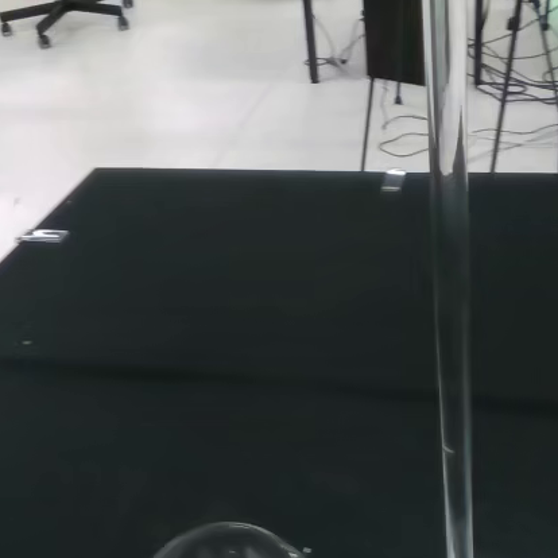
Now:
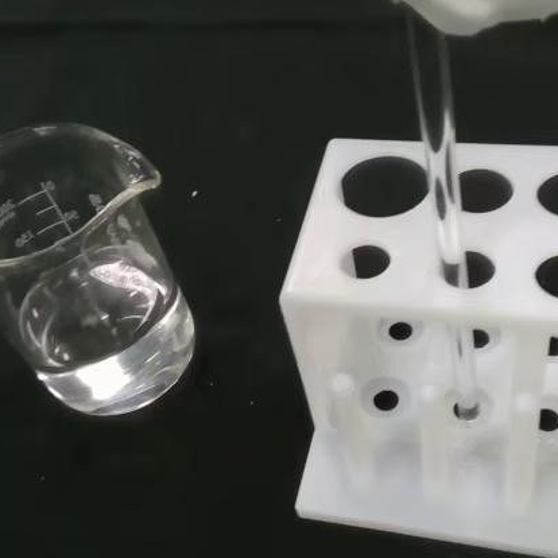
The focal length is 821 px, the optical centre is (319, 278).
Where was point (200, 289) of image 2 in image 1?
out of view
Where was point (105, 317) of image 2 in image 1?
out of view
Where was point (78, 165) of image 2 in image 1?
[247, 554]
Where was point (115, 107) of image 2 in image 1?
[236, 457]
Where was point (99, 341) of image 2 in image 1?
out of view
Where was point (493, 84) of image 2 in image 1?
out of view
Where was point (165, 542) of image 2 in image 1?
out of view
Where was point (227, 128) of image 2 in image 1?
[334, 487]
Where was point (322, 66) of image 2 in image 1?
[414, 434]
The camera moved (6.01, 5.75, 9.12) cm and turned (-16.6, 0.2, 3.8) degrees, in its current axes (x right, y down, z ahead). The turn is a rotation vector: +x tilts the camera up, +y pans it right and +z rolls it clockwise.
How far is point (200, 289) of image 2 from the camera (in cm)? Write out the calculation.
Same point in image 1: out of view, so can't triangulate
Estimated depth ≈ 37.0 cm
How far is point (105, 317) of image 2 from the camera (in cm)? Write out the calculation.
Same point in image 1: out of view, so can't triangulate
Estimated depth ≈ 29.9 cm
